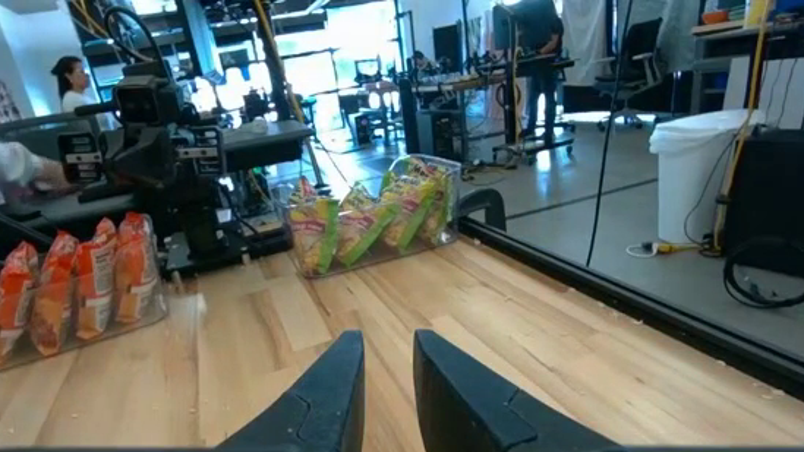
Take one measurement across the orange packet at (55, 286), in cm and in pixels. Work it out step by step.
Physical size ≈ 15.2 cm
Endpoints: (43, 354), (66, 233)
Size in the image = √((66 − 43)² + (354 − 233)²) = 123 px
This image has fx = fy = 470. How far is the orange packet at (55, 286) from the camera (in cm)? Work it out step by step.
Distance from the camera = focal length × physical size ÷ size in the image = 470 × 15.2 ÷ 123 = 58.1 cm
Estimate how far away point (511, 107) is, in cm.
447.9
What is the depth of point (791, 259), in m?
2.015
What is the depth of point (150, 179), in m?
0.524
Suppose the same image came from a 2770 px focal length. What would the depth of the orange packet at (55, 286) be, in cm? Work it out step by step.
Distance from the camera = focal length × physical size ÷ size in the image = 2770 × 15.2 ÷ 123 = 342.3 cm
